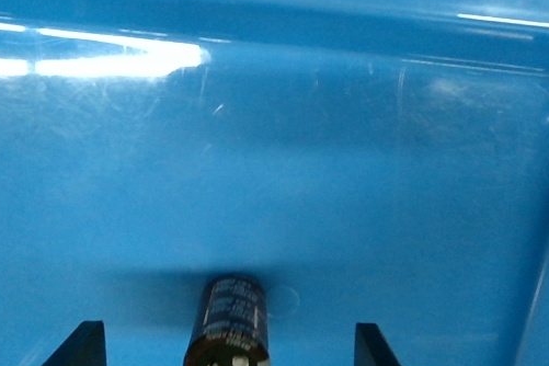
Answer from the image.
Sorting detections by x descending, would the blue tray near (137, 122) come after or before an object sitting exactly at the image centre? after
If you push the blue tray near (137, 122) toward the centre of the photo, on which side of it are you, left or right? left
